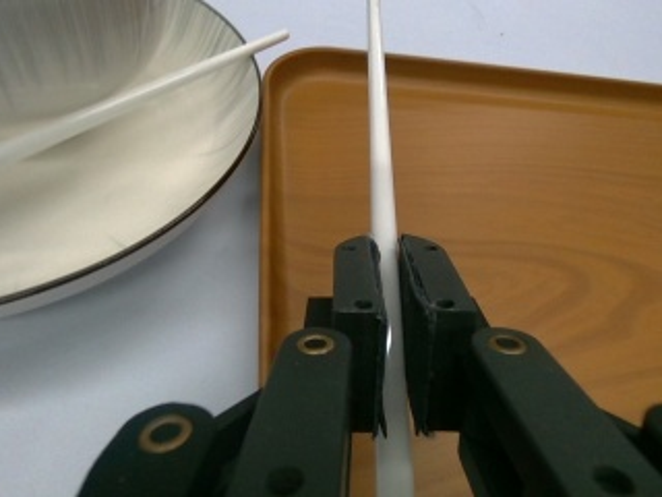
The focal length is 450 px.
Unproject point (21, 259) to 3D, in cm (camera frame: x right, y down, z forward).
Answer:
(-9.0, 0.3, 13.2)

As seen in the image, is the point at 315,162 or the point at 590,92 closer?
the point at 315,162

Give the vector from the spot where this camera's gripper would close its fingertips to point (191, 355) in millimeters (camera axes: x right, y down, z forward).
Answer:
(-52, 23, 17)

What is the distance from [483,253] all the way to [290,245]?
0.236ft

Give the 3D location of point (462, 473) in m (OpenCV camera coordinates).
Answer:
(0.035, 0.060, 0.120)

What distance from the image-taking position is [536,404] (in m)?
0.057

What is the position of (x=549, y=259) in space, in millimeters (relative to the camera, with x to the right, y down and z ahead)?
(84, 4, 171)

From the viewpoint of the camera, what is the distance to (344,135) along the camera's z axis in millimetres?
195

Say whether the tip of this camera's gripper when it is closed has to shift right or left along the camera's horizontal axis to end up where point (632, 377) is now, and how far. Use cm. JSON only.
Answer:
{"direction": "right", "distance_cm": 8.8}

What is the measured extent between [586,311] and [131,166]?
0.560 ft

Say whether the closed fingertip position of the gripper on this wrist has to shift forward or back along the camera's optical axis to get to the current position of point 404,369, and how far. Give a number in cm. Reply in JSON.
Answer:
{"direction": "back", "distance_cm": 2.5}

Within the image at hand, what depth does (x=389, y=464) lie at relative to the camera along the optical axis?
0.079m

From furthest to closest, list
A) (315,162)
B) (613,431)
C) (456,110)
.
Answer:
1. (456,110)
2. (315,162)
3. (613,431)

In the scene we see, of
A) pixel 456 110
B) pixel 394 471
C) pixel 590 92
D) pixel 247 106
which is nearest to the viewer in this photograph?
pixel 394 471

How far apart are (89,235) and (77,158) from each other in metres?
0.036

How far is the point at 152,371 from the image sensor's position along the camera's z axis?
12.6cm

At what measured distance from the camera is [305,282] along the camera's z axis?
5.82 inches

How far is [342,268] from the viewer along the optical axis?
9.2 cm

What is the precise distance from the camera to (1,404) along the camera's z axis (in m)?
0.115

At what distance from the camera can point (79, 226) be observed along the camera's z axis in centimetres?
14.2

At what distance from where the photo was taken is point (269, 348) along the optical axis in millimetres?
126

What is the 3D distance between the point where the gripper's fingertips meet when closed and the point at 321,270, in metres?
0.041

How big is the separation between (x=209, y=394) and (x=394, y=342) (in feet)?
0.198

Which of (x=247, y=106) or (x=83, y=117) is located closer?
(x=83, y=117)

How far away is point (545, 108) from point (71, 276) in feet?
0.762

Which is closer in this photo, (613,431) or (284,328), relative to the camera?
(613,431)

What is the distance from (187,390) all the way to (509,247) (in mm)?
125
